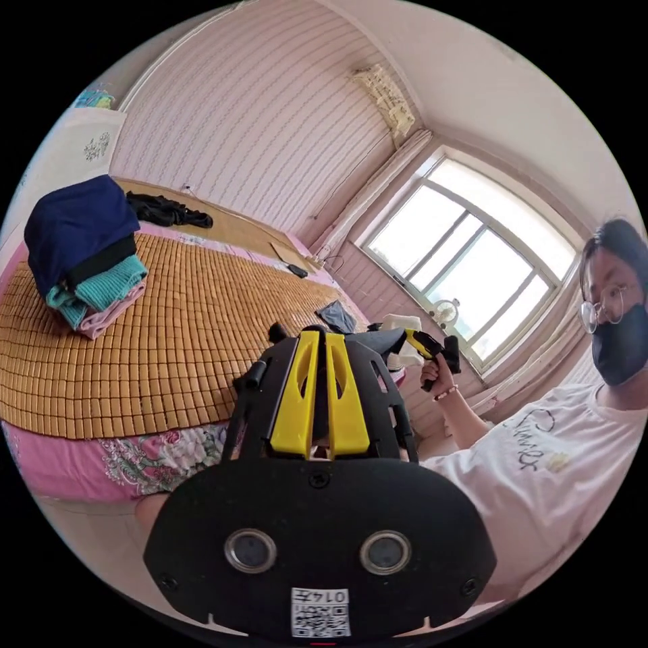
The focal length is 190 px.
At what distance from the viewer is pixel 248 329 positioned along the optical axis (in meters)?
0.619

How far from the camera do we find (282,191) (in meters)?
1.646

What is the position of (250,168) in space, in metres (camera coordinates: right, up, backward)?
(-0.696, 1.472, -1.271)

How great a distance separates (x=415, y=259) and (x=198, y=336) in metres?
2.298

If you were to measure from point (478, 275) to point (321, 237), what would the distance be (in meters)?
1.939

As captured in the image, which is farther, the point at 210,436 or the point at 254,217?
the point at 254,217

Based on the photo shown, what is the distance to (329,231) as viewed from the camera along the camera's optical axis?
2.252 meters

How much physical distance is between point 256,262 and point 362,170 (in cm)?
204.4

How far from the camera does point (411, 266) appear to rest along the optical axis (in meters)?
2.061

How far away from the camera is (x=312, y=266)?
1.674m

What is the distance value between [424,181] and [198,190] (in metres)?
2.772

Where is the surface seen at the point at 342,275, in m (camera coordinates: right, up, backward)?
(0.198, 0.683, -2.287)

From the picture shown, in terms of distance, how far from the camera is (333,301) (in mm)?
1365

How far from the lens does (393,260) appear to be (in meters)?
2.196

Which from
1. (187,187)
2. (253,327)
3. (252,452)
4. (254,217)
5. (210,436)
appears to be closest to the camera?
(252,452)

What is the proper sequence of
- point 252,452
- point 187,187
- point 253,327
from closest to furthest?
point 252,452
point 253,327
point 187,187

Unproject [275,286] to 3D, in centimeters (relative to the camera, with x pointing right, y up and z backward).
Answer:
(-27.0, 23.0, -96.3)

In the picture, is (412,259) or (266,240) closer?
(266,240)

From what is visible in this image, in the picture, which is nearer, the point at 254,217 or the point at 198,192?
the point at 198,192

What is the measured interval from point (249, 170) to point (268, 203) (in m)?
0.426

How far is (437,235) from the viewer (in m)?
1.908

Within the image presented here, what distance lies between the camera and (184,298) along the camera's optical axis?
20.03 inches

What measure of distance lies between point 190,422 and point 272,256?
1185mm
